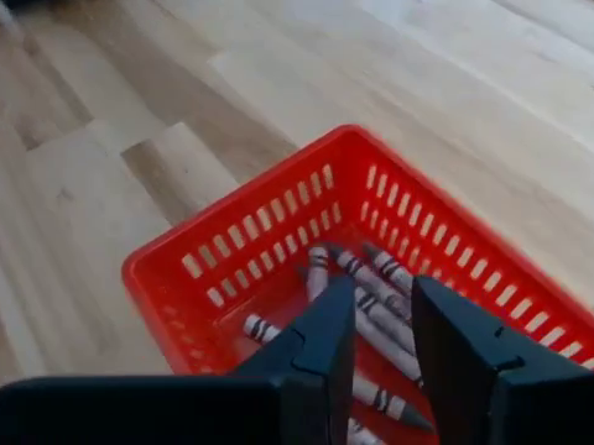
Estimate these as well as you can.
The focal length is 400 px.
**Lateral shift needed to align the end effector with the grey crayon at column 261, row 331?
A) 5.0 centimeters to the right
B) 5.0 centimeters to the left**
B) 5.0 centimeters to the left

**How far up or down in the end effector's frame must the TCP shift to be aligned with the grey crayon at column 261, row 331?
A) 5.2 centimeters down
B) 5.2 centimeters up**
A) 5.2 centimeters down

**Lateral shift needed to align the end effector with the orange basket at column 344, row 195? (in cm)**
1.4 centimeters to the left

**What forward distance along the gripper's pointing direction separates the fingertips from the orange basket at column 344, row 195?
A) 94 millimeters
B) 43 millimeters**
A) 94 millimeters

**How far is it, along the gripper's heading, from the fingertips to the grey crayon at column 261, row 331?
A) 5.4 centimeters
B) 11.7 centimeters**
A) 5.4 centimeters

